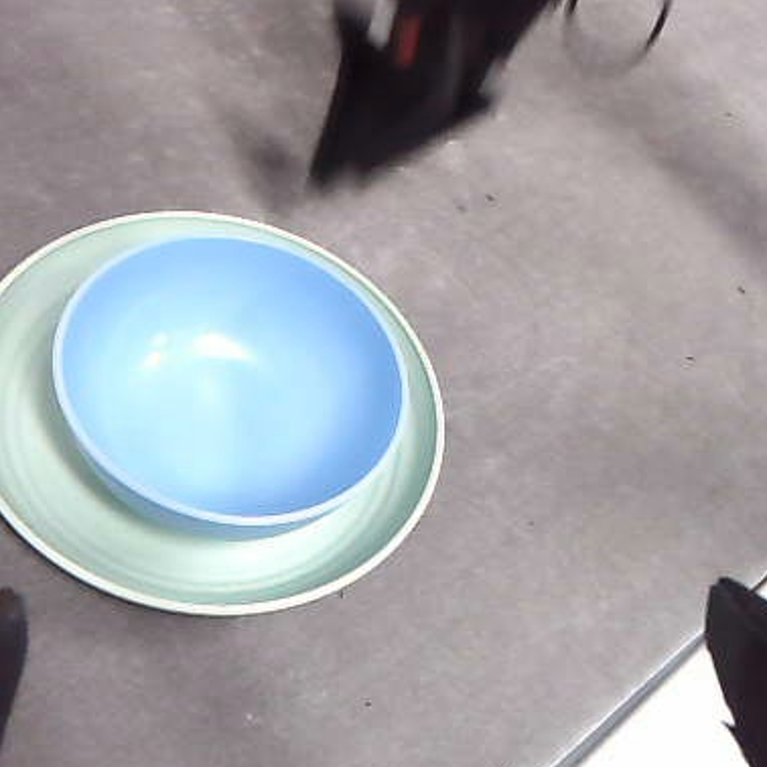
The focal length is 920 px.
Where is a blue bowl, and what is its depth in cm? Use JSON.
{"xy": [230, 376], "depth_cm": 41.6}
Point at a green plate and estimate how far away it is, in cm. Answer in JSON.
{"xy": [19, 443], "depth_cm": 37.3}
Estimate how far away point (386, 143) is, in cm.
44.6
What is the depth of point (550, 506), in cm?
43.4
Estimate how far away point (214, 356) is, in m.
0.417
